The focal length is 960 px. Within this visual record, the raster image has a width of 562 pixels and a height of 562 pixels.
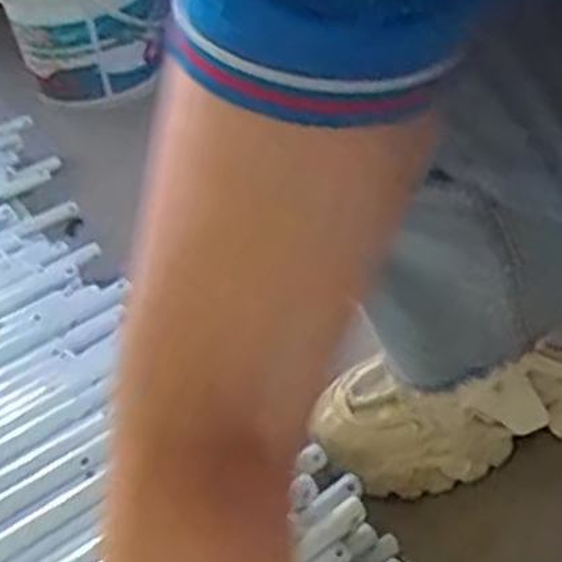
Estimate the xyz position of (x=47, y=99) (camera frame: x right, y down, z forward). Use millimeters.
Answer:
(-312, -243, 1272)

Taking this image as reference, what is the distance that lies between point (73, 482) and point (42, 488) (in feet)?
0.071

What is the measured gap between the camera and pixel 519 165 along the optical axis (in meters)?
0.406

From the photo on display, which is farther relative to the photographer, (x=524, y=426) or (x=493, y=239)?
(x=524, y=426)

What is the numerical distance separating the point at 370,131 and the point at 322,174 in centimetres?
1.8

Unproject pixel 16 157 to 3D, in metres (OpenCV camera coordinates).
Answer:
(-0.328, -0.153, 1.180)

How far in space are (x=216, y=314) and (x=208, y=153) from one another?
0.049 meters

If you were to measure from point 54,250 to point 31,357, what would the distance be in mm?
187

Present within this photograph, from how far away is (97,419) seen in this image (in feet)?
2.376

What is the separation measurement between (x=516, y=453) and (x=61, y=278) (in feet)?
1.527

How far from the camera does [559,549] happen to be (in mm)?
663

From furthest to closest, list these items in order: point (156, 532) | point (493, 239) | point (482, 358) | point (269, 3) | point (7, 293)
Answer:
point (7, 293), point (482, 358), point (493, 239), point (156, 532), point (269, 3)

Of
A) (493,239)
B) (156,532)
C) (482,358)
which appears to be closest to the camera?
(156,532)

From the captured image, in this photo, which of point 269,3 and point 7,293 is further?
point 7,293

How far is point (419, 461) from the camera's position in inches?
26.24

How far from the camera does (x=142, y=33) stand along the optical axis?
136.8cm

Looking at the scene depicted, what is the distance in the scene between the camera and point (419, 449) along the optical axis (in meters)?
0.663

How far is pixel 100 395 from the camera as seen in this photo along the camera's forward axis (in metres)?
0.746

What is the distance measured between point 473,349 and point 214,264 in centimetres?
31.8

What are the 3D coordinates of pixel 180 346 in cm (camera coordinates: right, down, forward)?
(-3.1, 2.0, 29.1)

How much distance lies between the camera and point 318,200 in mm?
273

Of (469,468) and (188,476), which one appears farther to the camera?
(469,468)

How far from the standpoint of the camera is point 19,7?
124.6cm
